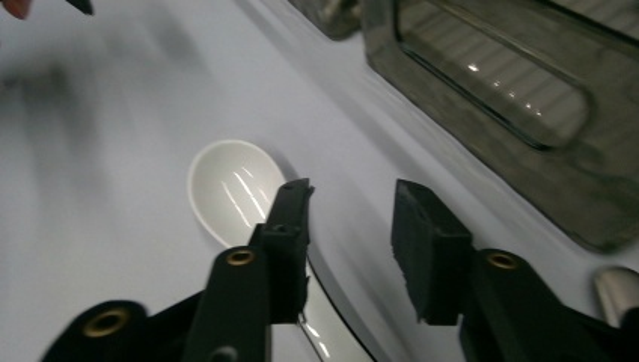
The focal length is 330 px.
Where along the depth axis is the spoon @ column 229, row 187, counting from the camera?
a. 45 millimetres
b. 108 millimetres
c. 69 millimetres
d. 169 millimetres
d. 169 millimetres
Determine whether pixel column 208, row 199 is positioned at a distance of less than 100 millimetres from the camera.
a. Yes
b. No
b. No
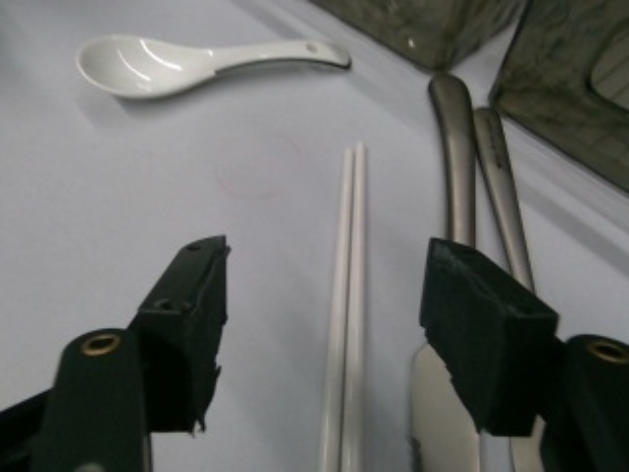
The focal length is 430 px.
Where along the depth axis is the knife blade @ column 441, row 413, counting from the camera?
a. 203 millimetres
b. 140 millimetres
c. 293 millimetres
d. 97 millimetres
b. 140 millimetres
Determine whether the chopsticks @ column 348, row 244 is positioned at a distance of less than 80 millimetres from the camera.
a. No
b. Yes
a. No
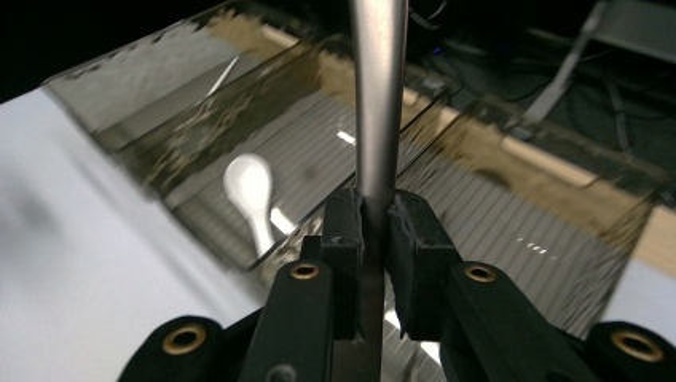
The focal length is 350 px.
Where along the depth axis is the flat metal utensil @ column 380, row 96, counting from the camera?
a. 83 millimetres
b. 174 millimetres
a. 83 millimetres
Determine whether pixel column 432, row 42 is positioned at a distance of less than 1000 millimetres from the camera.
a. No
b. Yes
a. No
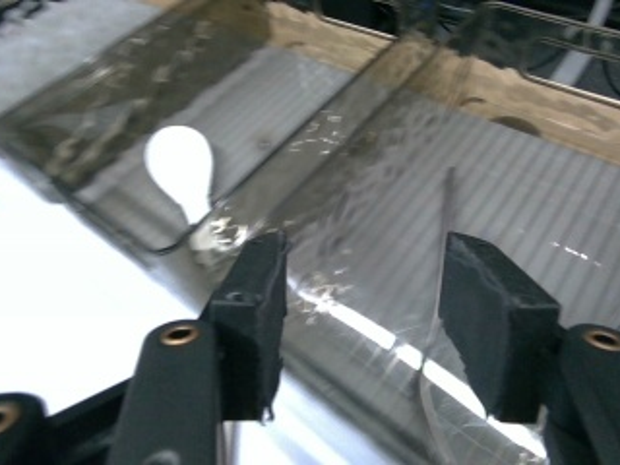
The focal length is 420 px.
Where along the depth axis is the spoon @ column 181, row 165, counting from the camera?
a. 302 millimetres
b. 184 millimetres
a. 302 millimetres
Determine whether the thin dark utensil @ column 446, row 208 is positioned at a distance of less than 530 millimetres from the camera.
a. Yes
b. No
a. Yes
